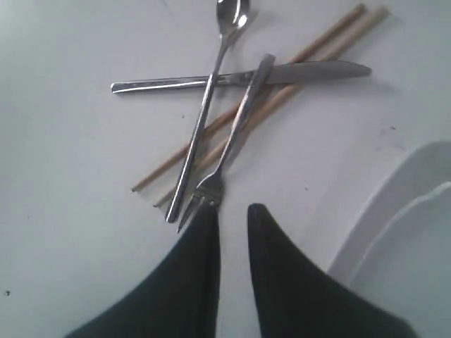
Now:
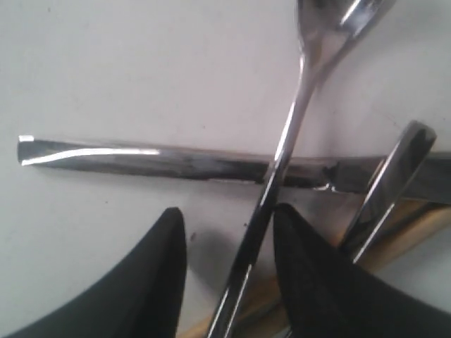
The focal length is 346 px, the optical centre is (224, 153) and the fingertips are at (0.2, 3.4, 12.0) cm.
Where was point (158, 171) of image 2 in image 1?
[166, 88]
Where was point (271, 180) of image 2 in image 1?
[209, 84]
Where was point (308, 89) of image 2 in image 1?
[224, 47]
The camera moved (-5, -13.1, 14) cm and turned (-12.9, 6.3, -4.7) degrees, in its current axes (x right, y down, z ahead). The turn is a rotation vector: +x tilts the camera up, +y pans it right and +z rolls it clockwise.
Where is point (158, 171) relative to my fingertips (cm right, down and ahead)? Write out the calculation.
Match in image 1: (166, 88)
Lens distortion: small
With the camera's turn undone = (166, 88) rotated by (12.9, -6.3, 4.7) degrees = (129, -7)
Parallax in y = -7 - 171 = -178 px
Pixels from centre = -7 - 153 = -160 px
Depth = (focal length · move down - pixels from centre · move ahead) / parallax = (346 · (-13.1) - (-160) · 14) / (-178) = (-4532.6 - (-2240)) / (-178) = -2292.6 / (-178) = 12.9 cm
Right of the camera = (x - centre x) · depth / focal length = (158 - 224) · 12.9 / 346 = -2.5 cm
Down from the camera = (y - centre y) · depth / focal length = (171 - 153) · 12.9 / 346 = 0.7 cm
Offset = (right, down, depth) - fingertips = (-2.5, 0.7, 12.9) - (0.2, 3.4, 12.0) = (-2.7, -2.7, 0.9) cm
Between the fingers? no
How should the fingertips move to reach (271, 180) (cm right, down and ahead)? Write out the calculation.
Match in image 1: (209, 84)
Lens distortion: small
With the camera's turn undone = (209, 84) rotated by (12.9, -6.3, 4.7) degrees = (177, -6)
Parallax in y = -6 - 180 = -186 px
Pixels from centre = -6 - 153 = -159 px
Depth = (focal length · move down - pixels from centre · move ahead) / parallax = (346 · (-13.1) - (-159) · 14) / (-186) = (-4532.6 - (-2226)) / (-186) = -2306.6 / (-186) = 12.4 cm
Right of the camera = (x - centre x) · depth / focal length = (271 - 224) · 12.4 / 346 = 1.7 cm
Down from the camera = (y - centre y) · depth / focal length = (180 - 153) · 12.4 / 346 = 1.0 cm
Offset = (right, down, depth) - fingertips = (1.7, 1.0, 12.4) - (0.2, 3.4, 12.0) = (1.5, -2.4, 0.4) cm
Between the fingers? no
